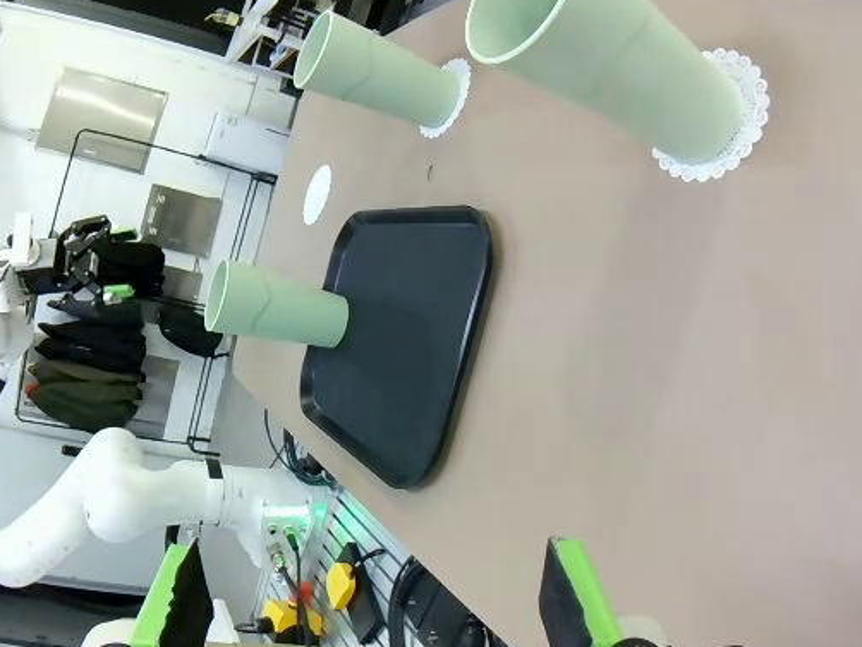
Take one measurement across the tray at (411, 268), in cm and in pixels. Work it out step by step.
Real size ≈ 26.6 cm
Opposite edges: (361, 462), (426, 208)
Apparent size = √((426 − 361)² + (462 − 208)²) = 262 px
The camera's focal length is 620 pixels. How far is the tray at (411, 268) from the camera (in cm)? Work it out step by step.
Distance from the camera = focal length × real size / apparent size = 620 × 26.6 / 262 = 62.9 cm
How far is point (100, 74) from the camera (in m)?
3.734
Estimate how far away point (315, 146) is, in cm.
98.8
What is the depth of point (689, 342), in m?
0.329
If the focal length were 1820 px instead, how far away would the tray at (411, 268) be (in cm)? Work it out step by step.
Distance from the camera = focal length × real size / apparent size = 1820 × 26.6 / 262 = 184.8 cm
